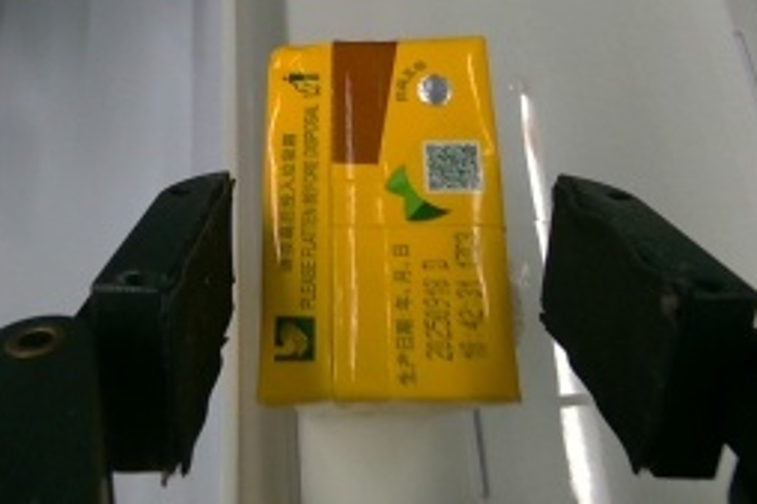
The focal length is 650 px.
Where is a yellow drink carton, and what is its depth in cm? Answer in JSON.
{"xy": [385, 216], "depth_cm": 10.8}
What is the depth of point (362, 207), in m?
0.11
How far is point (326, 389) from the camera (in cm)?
9.9
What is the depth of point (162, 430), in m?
0.07
